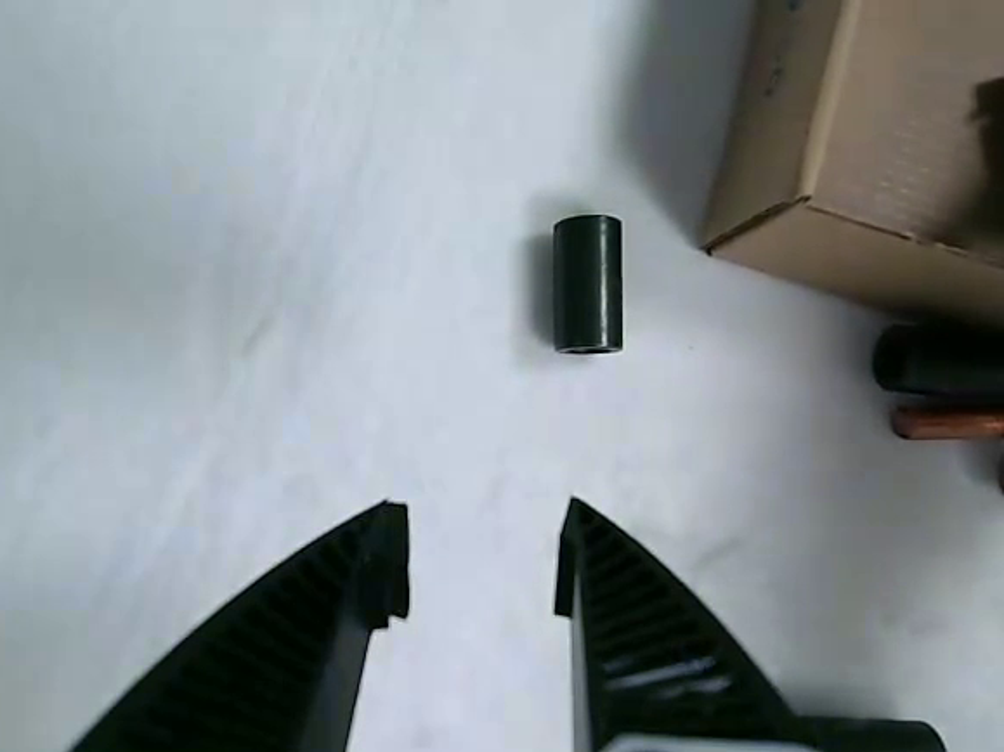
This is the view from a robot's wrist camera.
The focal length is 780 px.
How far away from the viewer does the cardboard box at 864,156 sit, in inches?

9.7 in

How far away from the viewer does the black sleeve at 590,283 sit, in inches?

8.3 in

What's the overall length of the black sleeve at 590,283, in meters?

0.037 m

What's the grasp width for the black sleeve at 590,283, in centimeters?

1.8 cm

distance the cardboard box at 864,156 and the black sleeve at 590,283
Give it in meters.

0.109 m

